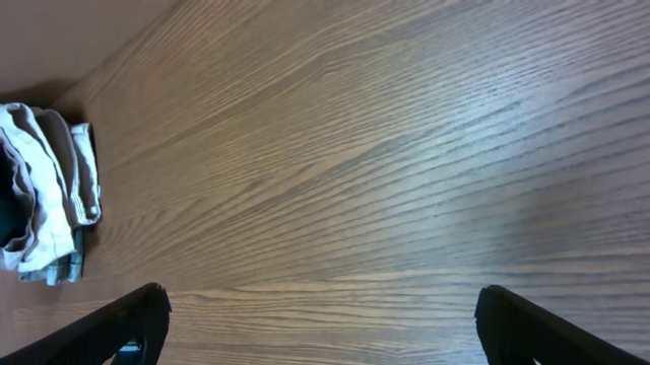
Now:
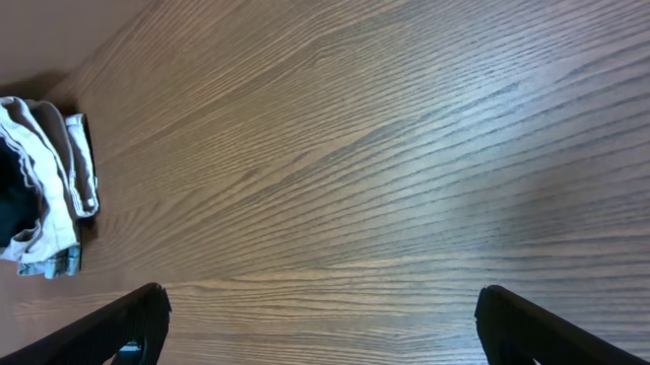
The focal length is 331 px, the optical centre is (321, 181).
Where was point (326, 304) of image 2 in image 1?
[328, 316]
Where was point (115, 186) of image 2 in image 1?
[119, 193]
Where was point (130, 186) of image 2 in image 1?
[134, 193]
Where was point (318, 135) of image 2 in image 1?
[323, 148]
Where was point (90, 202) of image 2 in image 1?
[93, 209]
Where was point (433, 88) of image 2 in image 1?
[436, 105]
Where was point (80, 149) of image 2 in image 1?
[85, 157]
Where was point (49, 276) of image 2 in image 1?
[50, 282]
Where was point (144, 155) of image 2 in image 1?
[150, 164]
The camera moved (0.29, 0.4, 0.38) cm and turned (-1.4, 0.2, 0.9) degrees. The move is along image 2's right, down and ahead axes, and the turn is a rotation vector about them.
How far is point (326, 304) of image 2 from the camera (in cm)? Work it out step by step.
In image 1: (328, 316)
Lens distortion: small
Without the rotation = (328, 316) rotated by (1.4, -0.2, -0.9) degrees = (329, 307)
Disparity in x = 329 - 326 = 3 px, too small to triangulate
Estimated depth ≈ 34.7 cm
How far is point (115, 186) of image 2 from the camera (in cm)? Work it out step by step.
In image 1: (119, 193)
Lens distortion: small
Without the rotation = (119, 193) rotated by (1.4, -0.2, -0.9) degrees = (118, 188)
Disparity in x = 118 - 115 = 3 px, too small to triangulate
Estimated depth ≈ 51.9 cm
